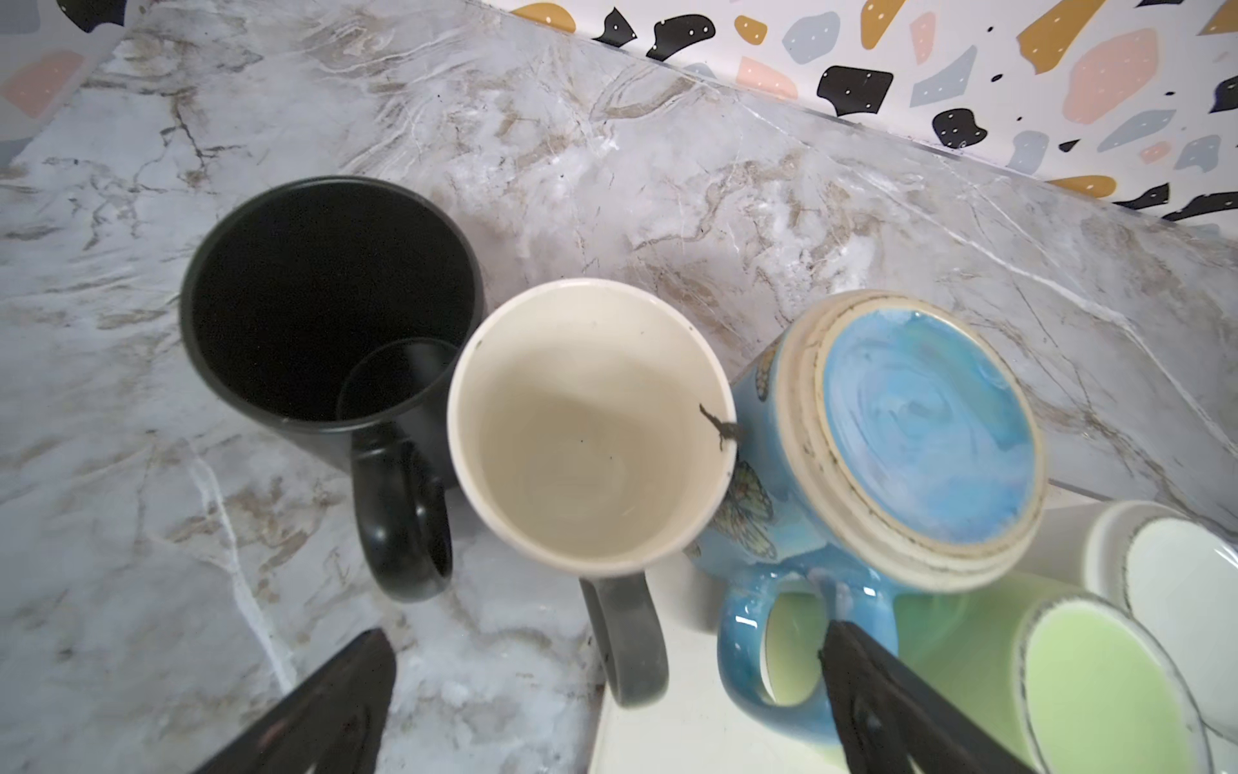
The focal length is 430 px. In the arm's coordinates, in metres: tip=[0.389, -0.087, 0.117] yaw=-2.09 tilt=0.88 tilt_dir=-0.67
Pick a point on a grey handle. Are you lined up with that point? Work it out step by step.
Grey handle: pixel (627, 640)
Spot straight below the gripper: (597, 640)
Gap right in the picture ≈ 0.008 m
Gap up in the picture ≈ 0.000 m
Picture right, in the arm's axes = (cos(yaw), sin(yaw)) = (cos(-2.09), sin(-2.09)) = (-0.496, -0.868)
Picture up, in the arm's axes = (-sin(yaw), cos(yaw)) = (0.868, -0.496)
Move = gap right × picture right + gap up × picture up = 0.008 × (-0.496, -0.868) + 0.000 × (0.868, -0.496) = (-0.004, -0.007) m
Goal = tip + move = (0.389, -0.087) + (-0.004, -0.007) = (0.385, -0.094) m
Length of the move = √((-0.004)² + (-0.007)²) = 0.008 m
Lined up (within 0.02 m)? 0.008 < 0.02, so yes
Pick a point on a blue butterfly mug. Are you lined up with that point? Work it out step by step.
Blue butterfly mug: pixel (923, 430)
Spot straight below the gripper: (597, 640)
Gap right in the picture ≈ 0.083 m
Gap up in the picture ≈ 0.049 m
Picture right, in the arm's axes = (cos(yaw), sin(yaw)) = (cos(-2.09), sin(-2.09)) = (-0.496, -0.868)
Picture up, in the arm's axes = (-sin(yaw), cos(yaw)) = (0.868, -0.496)
Move = gap right × picture right + gap up × picture up = 0.083 × (-0.496, -0.868) + 0.049 × (0.868, -0.496) = (0.001, -0.096) m
Goal = tip + move = (0.389, -0.087) + (0.001, -0.096) = (0.390, -0.183) m
Length of the move = √(0.001² + (-0.096)²) = 0.096 m
Lined up (within 0.02 m)? 0.096 ≥ 0.02, so no
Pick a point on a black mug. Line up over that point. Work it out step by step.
Black mug: pixel (327, 295)
Spot straight below the gripper: (597, 640)
Gap right in the picture ≈ -0.099 m
Gap up in the picture ≈ 0.108 m
Picture right, in the arm's axes = (cos(yaw), sin(yaw)) = (cos(-2.09), sin(-2.09)) = (-0.496, -0.868)
Picture up, in the arm's axes = (-sin(yaw), cos(yaw)) = (0.868, -0.496)
Move = gap right × picture right + gap up × picture up = -0.099 × (-0.496, -0.868) + 0.108 × (0.868, -0.496) = (0.143, 0.032) m
Goal = tip + move = (0.389, -0.087) + (0.143, 0.032) = (0.532, -0.055) m
Length of the move = √(0.143² + 0.032²) = 0.147 m
Already lined up (within 0.02 m)? 0.147 ≥ 0.02, so no
